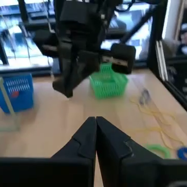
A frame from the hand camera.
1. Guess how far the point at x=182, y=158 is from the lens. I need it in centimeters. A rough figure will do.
36 cm
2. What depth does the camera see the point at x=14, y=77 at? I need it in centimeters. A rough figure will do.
60 cm
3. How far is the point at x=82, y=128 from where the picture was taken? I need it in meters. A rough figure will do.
0.09 m
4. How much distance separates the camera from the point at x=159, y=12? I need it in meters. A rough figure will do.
0.61 m
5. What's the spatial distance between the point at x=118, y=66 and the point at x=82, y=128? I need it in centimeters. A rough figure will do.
24 cm
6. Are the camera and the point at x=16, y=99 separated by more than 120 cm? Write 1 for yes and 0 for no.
0
